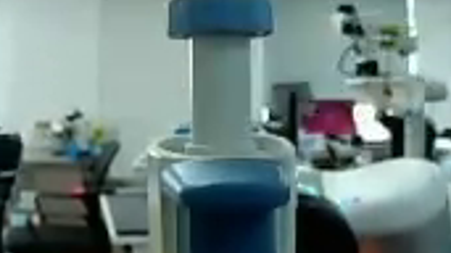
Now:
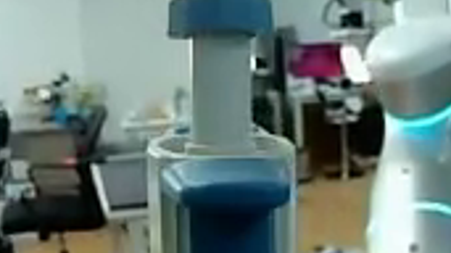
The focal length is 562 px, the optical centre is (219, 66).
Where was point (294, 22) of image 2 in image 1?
[308, 75]
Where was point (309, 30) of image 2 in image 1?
[324, 83]
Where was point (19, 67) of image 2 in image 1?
[34, 101]
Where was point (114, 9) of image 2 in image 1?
[132, 51]
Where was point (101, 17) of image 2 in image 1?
[118, 58]
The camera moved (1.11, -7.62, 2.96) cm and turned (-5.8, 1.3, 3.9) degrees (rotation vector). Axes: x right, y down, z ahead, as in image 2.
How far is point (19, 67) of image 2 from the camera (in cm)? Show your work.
In image 1: (34, 101)
Lens distortion: too large to triangulate
Depth ≈ 494.8 cm
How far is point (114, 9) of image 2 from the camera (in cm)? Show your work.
In image 1: (132, 51)
Lens distortion: small
Corrected for the turn = (132, 51) rotated by (5.8, -1.3, -3.9) degrees = (115, 0)
Disparity in y = 0 − 9 = -9 px, too small to triangulate
Depth ≈ 517.4 cm
